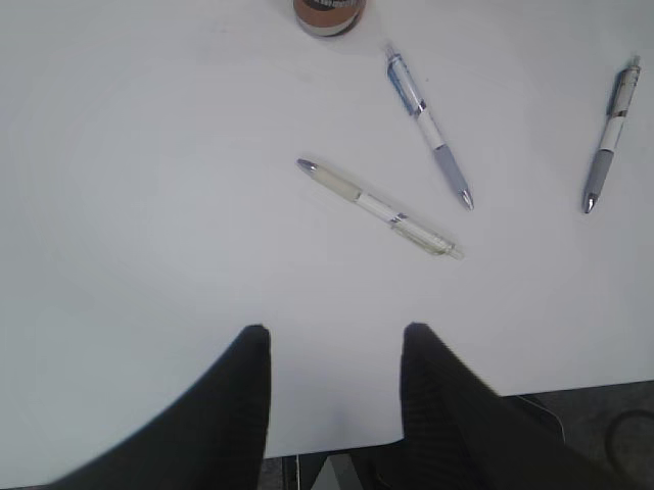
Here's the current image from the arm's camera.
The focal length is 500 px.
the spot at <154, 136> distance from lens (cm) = 37.8
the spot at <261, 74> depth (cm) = 39.5
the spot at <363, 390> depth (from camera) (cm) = 37.2
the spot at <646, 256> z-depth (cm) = 41.3
